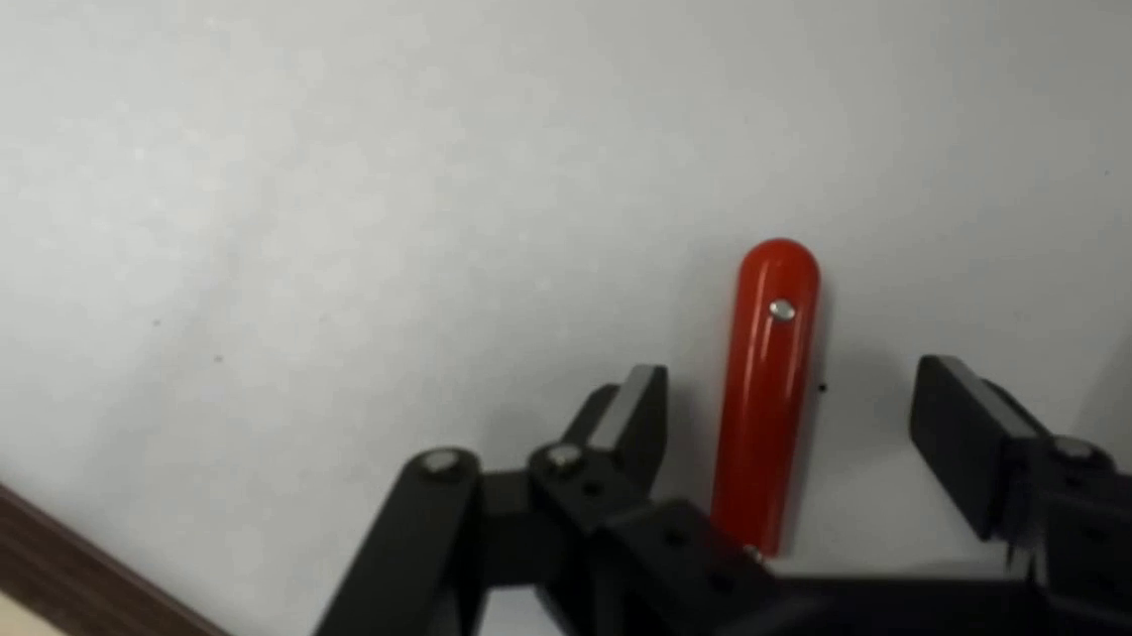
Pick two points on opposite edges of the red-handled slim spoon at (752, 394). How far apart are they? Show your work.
Real size ≈ 1.6 cm
Endpoints: (725, 391), (803, 401)
Size in pixels = √((803 - 725)² + (401 - 391)²) = 79 px
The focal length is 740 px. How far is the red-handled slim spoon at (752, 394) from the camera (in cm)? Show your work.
Distance from the camera = focal length × real size / size in pixels = 740 × 1.6 / 79 = 15.0 cm
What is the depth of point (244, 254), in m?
0.165
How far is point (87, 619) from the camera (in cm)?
13.9
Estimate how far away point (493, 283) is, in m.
0.167
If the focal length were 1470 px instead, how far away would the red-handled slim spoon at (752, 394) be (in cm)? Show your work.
Distance from the camera = focal length × real size / size in pixels = 1470 × 1.6 / 79 = 29.8 cm
